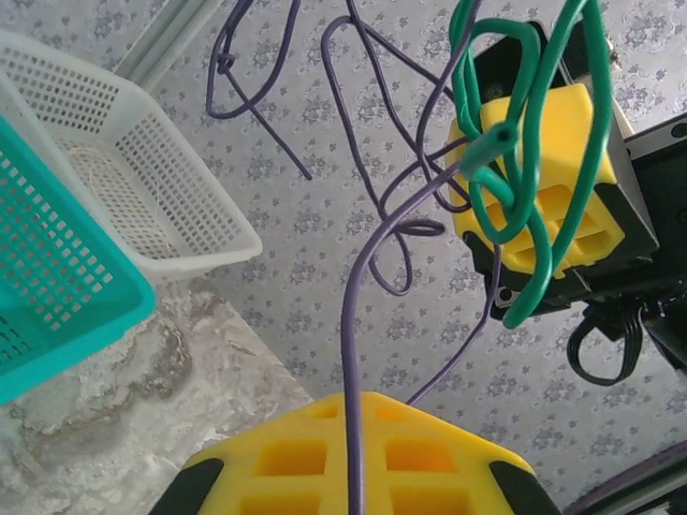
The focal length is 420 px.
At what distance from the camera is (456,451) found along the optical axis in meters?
0.066

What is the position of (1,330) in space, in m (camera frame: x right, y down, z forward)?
(-0.303, 0.064, 0.363)

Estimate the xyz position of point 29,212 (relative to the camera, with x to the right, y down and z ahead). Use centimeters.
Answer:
(-29.1, -4.1, 38.0)

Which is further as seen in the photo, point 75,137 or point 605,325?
point 75,137

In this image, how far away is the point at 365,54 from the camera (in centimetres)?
61.6

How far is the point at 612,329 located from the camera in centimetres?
20.3

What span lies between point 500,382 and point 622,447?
8.33 inches

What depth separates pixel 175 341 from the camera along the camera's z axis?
51.6 cm

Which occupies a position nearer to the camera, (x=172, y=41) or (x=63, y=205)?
(x=63, y=205)

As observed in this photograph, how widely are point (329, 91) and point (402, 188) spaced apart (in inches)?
7.23

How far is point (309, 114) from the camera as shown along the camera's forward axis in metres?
0.650

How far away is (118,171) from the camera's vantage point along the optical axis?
0.647 metres

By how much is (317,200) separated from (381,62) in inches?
8.86

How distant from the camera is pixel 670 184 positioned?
15.1 cm

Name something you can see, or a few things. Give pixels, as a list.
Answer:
- thin purple cable (348, 321)

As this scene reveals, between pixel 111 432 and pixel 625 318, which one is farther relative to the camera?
pixel 111 432

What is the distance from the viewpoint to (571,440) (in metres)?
0.667

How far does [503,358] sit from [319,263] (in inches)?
13.04
